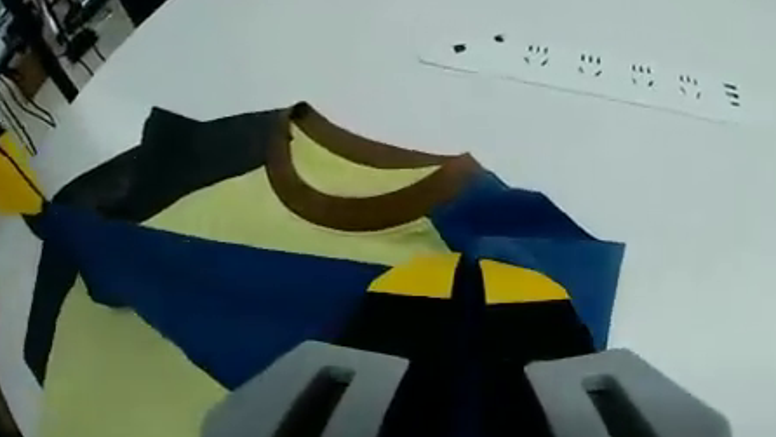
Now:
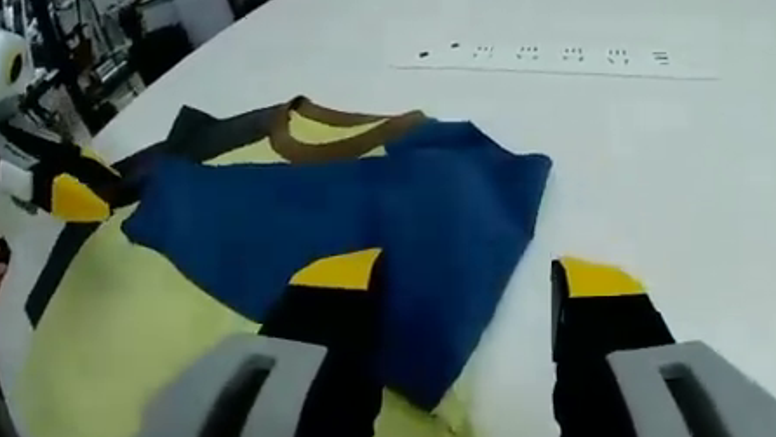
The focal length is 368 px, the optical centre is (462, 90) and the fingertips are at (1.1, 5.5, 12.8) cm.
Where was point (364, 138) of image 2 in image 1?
[402, 199]
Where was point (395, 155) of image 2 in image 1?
[447, 239]
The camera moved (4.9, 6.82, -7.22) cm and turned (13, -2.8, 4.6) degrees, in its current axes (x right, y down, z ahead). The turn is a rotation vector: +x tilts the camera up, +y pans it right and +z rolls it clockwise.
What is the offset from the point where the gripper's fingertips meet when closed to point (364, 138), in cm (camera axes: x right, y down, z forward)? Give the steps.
Same point in image 1: (402, 199)
Lens distortion: small
Without the rotation = (402, 199) rotated by (-13, 2.8, -4.6) degrees = (429, 301)
Disparity in y = 301 - 138 = 163 px
Pixels from centre = 301 - 90 = 211 px
Depth = (focal length * move down - pixels from centre * move ahead) / disparity = (368 * 6.82 - 211 * (-7.22)) / 163 = (2509.76 - (-1523.42)) / 163 = 4033.18 / 163 = 24.7 cm
Right of the camera: about -6.8 cm
Down from the camera: about 3.3 cm
From the fingertips = (right, down, depth) - fingertips = (-6.8, 3.3, 24.7) - (1.1, 5.5, 12.8) = (-7.9, -2.2, 11.9) cm
Between the fingers? no
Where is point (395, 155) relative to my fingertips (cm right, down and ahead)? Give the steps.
Same point in image 1: (447, 239)
Lens distortion: small
Without the rotation = (447, 239) rotated by (-13, 2.8, -4.6) degrees = (482, 348)
Disparity in y = 348 - 155 = 193 px
Pixels from centre = 348 - 90 = 258 px
Depth = (focal length * move down - pixels from centre * move ahead) / disparity = (368 * 6.82 - 258 * (-7.22)) / 193 = (2509.76 - (-1862.76)) / 193 = 4372.52 / 193 = 22.7 cm
Right of the camera = (x - centre x) * depth / focal length = (395 - 462) * 22.7 / 368 = -4.1 cm
Down from the camera = (y - centre y) * depth / focal length = (155 - 90) * 22.7 / 368 = 4.0 cm
From the fingertips = (right, down, depth) - fingertips = (-4.1, 4.0, 22.7) - (1.1, 5.5, 12.8) = (-5.2, -1.5, 9.9) cm
Between the fingers? no
